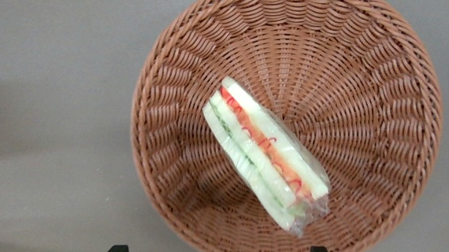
Edge to edge, the round reddish-brown wicker basket spans 11.4 inches.
Along the camera's viewing axis, the round reddish-brown wicker basket is 12.3 inches out.
